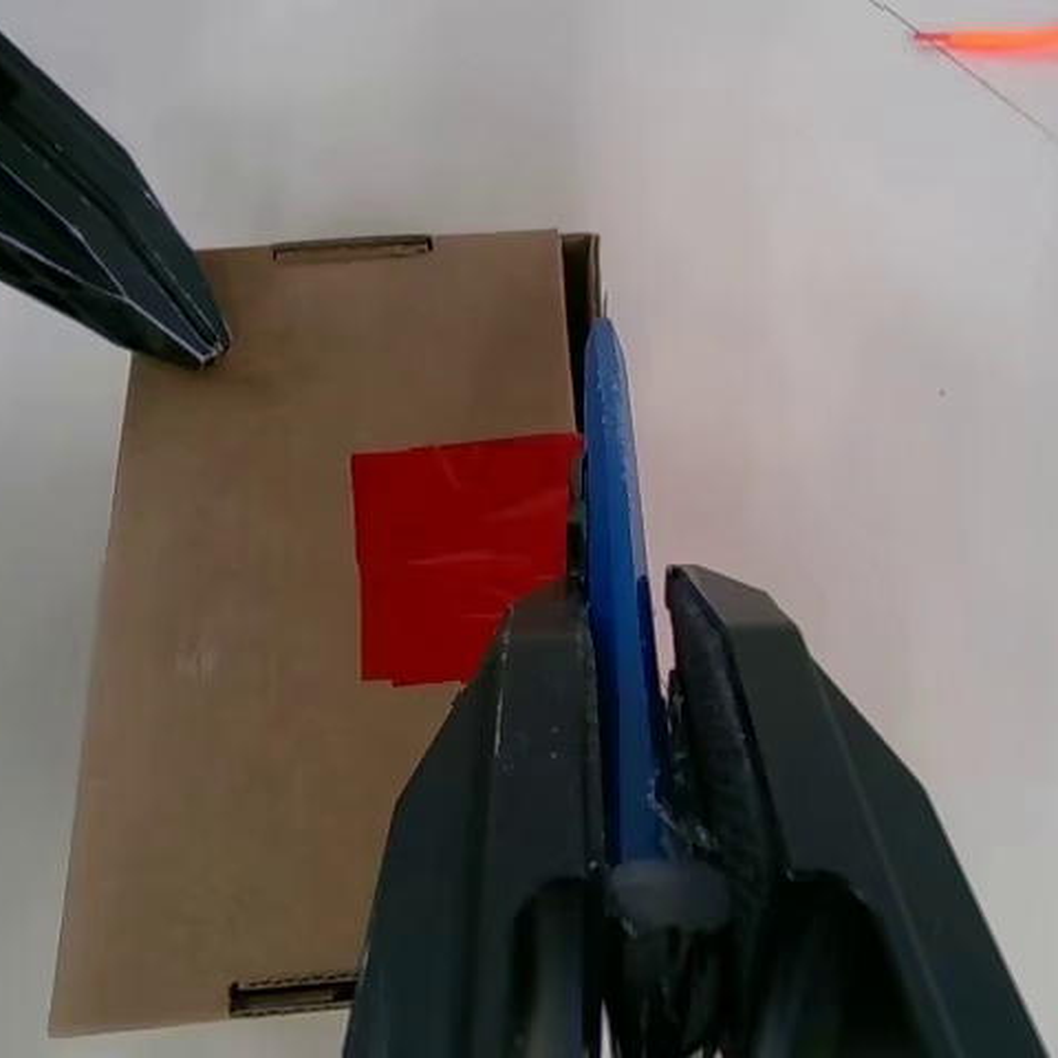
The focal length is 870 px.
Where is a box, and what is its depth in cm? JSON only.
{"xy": [245, 765], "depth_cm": 12.7}
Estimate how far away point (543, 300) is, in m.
0.162
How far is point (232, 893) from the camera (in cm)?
12.0
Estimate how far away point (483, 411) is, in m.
0.153
